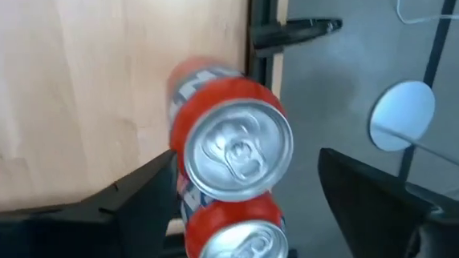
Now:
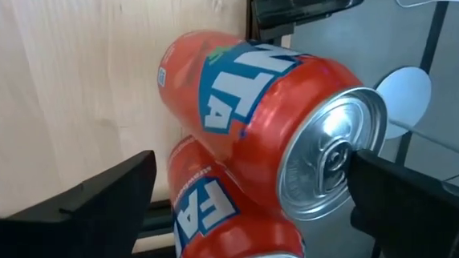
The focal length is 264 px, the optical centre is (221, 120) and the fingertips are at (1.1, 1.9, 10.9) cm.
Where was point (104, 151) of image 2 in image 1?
[125, 146]
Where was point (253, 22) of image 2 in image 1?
[250, 43]
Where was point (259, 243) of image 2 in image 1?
[235, 215]
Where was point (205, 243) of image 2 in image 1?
[203, 214]
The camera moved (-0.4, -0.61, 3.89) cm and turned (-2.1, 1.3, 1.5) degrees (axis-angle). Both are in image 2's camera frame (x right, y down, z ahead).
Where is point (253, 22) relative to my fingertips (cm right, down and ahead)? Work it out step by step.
Same point in image 1: (250, 43)
Lens distortion: small
With the camera's turn undone = (250, 43) rotated by (2.1, -1.3, -1.5) degrees = (242, 32)
Disparity in x = 242 - 253 = -11 px
Pixels from centre = 242 - 221 = 21 px
Depth = (focal length * move right - pixels from centre * move ahead) / disparity = (264 * (-0.4) - 21 * 3.89) / (-11) = (-105.6 - 81.69) / (-11) = -187.29 / (-11) = 17.0 cm
Right of the camera = (x - centre x) * depth / focal length = (253 - 221) * 17.0 / 264 = 2.1 cm
Down from the camera = (y - centre y) * depth / focal length = (22 - 120) * 17.0 / 264 = -6.3 cm
From the fingertips = (right, down, depth) - fingertips = (2.1, -6.3, 17.0) - (1.1, 1.9, 10.9) = (1.0, -8.2, 6.1) cm
If I closed now, would that point be between the fingertips? no
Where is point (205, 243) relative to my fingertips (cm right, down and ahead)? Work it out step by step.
Same point in image 1: (203, 214)
Lens distortion: small
With the camera's turn undone = (203, 214) rotated by (2.1, -1.3, -1.5) degrees = (200, 204)
Disparity in y = 204 - 243 = -39 px
Pixels from centre = 204 - 120 = 84 px
Depth = (focal length * move down - pixels from centre * move ahead) / disparity = (264 * (-0.61) - 84 * 3.89) / (-39) = (-161.04 - 326.76) / (-39) = -487.8 / (-39) = 12.5 cm
Right of the camera = (x - centre x) * depth / focal length = (205 - 221) * 12.5 / 264 = -0.8 cm
Down from the camera = (y - centre y) * depth / focal length = (243 - 120) * 12.5 / 264 = 5.8 cm
From the fingertips = (right, down, depth) - fingertips = (-0.8, 5.8, 12.5) - (1.1, 1.9, 10.9) = (-1.9, 3.9, 1.6) cm
If I closed now, would that point be between the fingertips? no
